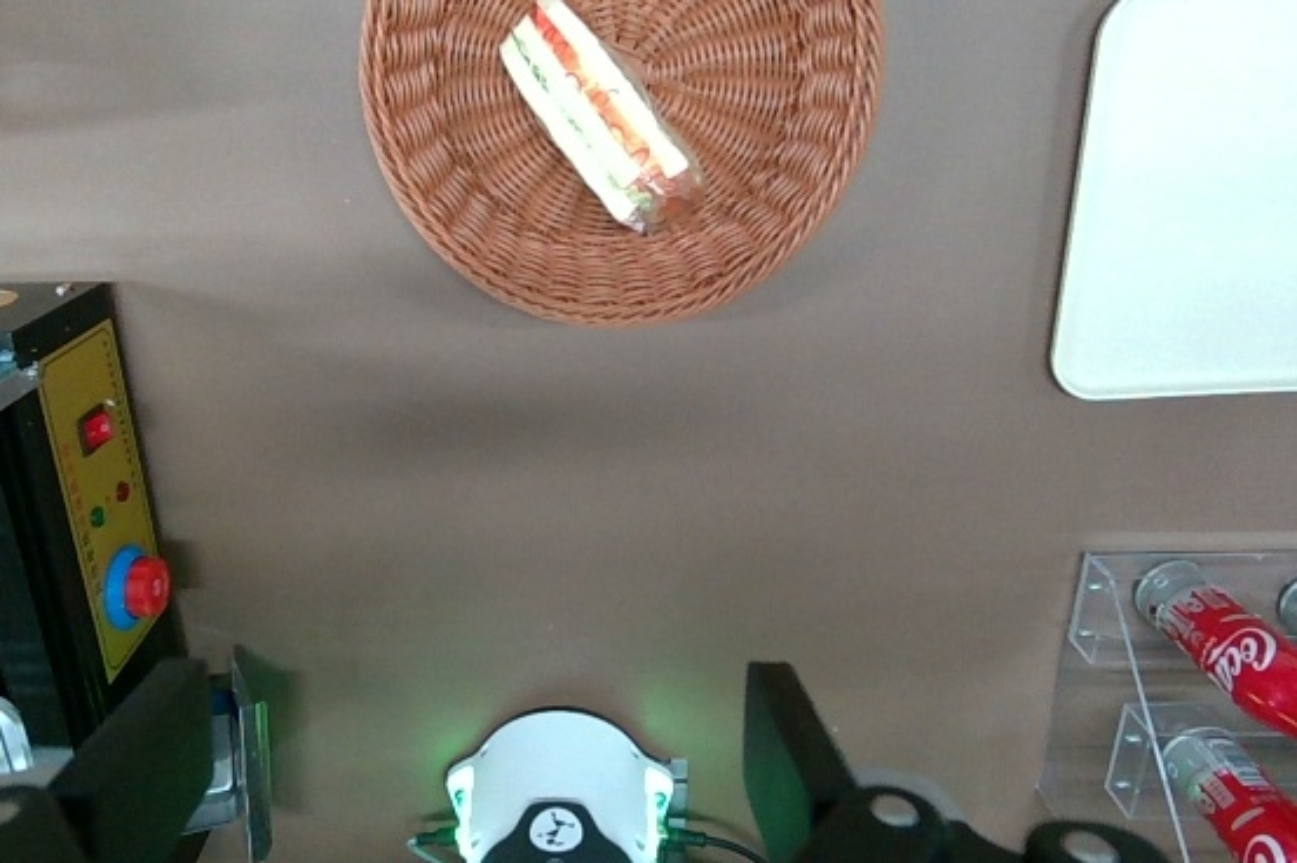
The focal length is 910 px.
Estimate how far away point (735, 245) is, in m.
0.563
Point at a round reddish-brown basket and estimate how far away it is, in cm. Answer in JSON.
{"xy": [477, 209], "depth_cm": 57.5}
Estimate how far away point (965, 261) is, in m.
0.599
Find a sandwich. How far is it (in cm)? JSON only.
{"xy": [594, 102], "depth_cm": 48.6}
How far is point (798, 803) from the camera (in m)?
0.115
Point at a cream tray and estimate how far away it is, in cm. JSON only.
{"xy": [1180, 186], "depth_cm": 57.4}
